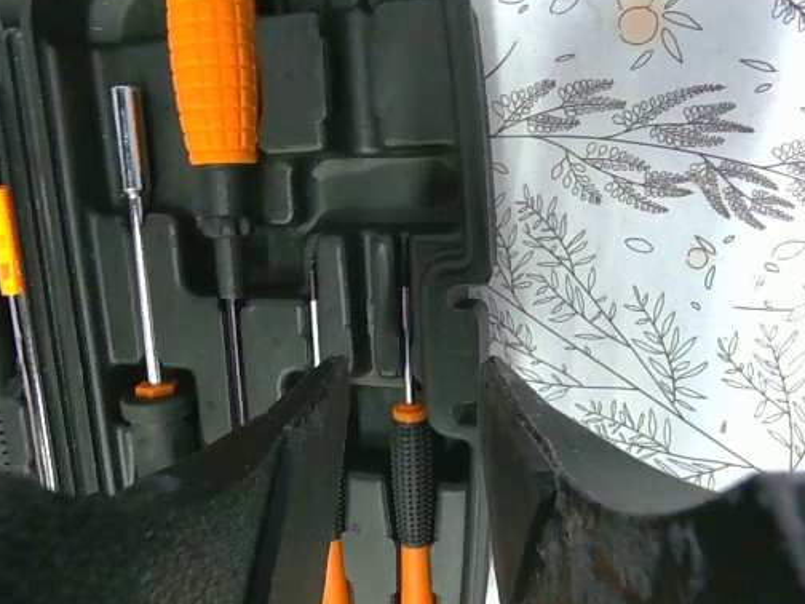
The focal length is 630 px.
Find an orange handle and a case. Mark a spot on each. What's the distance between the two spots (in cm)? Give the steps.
Orange handle: pixel (211, 10), depth ~ 17.3 cm
Case: pixel (374, 162), depth ~ 18.3 cm
Difference in the image plane ~ 6.1 cm
Depth difference = 18.3 - 17.3 = 1.0 cm
Straight-line distance = sqrt(difference in the image plane**2 + depth difference**2) = sqrt(6.1**2 + 1.0**2) = 6.2 cm
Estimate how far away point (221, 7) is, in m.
0.17
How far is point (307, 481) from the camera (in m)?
0.10
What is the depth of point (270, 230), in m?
0.20
